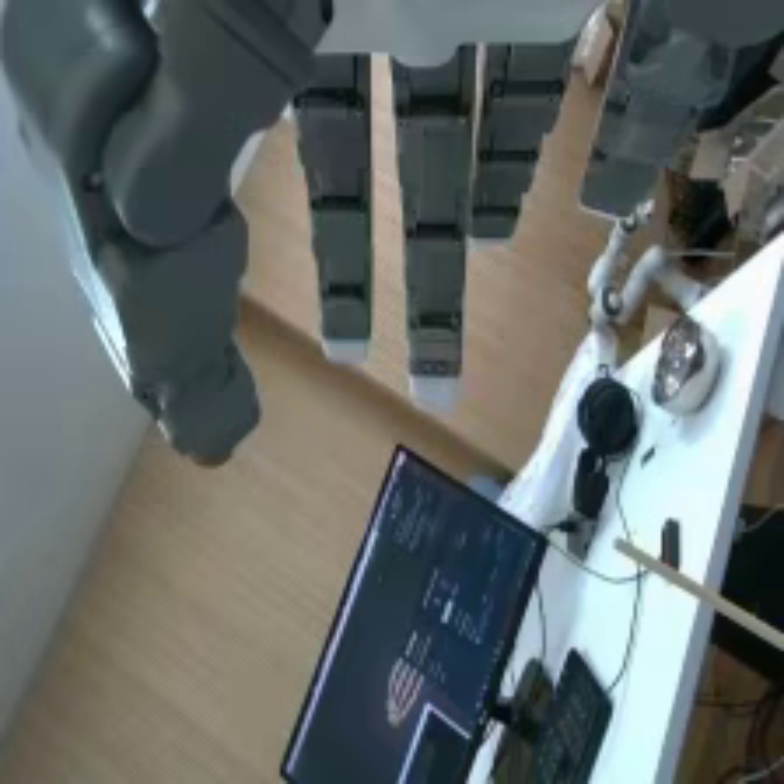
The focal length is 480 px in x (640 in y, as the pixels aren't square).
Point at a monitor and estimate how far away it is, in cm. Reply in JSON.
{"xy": [407, 684], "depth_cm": 90.6}
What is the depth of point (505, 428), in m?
2.518
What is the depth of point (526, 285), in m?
2.693
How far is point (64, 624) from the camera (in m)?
2.549
